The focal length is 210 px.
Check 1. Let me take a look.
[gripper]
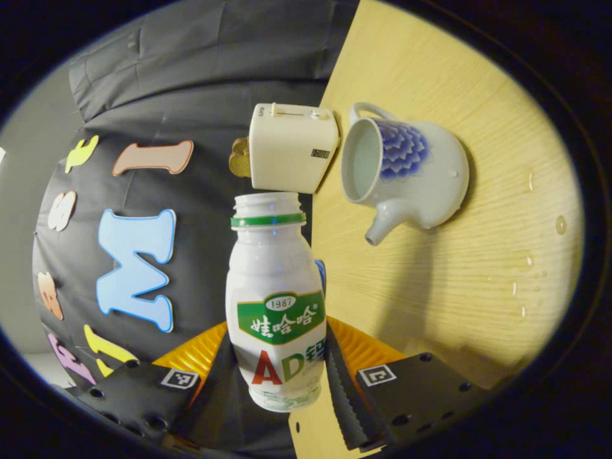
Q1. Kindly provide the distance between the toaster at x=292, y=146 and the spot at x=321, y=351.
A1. I get 37.2 centimeters.

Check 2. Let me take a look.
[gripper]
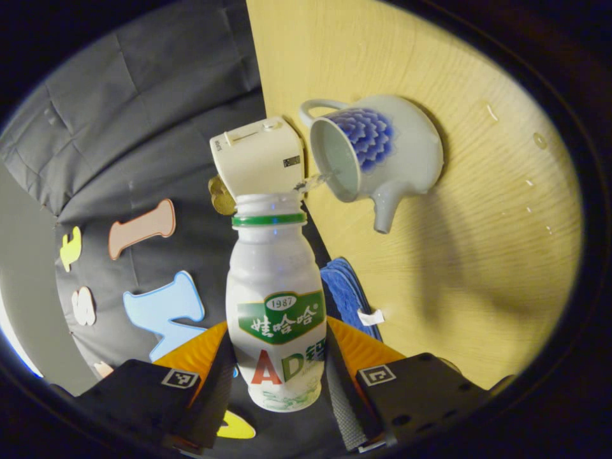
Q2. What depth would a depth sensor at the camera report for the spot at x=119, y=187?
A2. Looks like 58.2 centimeters.

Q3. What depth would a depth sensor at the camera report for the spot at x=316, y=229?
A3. It's 59.8 centimeters away.

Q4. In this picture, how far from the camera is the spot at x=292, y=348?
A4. Roughly 9.1 centimeters from the viewpoint.

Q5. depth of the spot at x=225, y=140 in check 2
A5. Looks like 34.7 centimeters.

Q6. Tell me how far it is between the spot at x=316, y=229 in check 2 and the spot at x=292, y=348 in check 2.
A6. Around 51.4 centimeters, point to point.

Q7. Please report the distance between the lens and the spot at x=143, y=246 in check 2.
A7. 52.1 centimeters from the camera.

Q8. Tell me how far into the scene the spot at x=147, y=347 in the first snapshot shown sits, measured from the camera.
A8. I'd say 37.3 centimeters.

